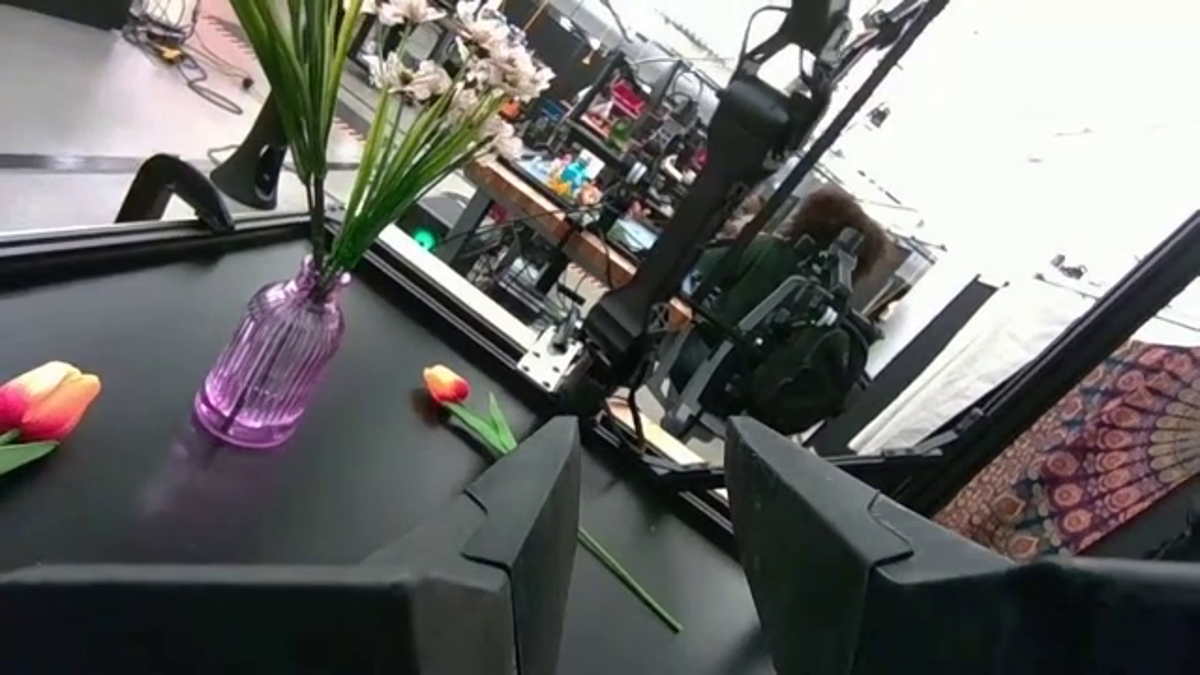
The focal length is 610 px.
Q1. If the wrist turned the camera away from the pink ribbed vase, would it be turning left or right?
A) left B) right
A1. B

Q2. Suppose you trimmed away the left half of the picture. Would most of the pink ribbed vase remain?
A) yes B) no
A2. B

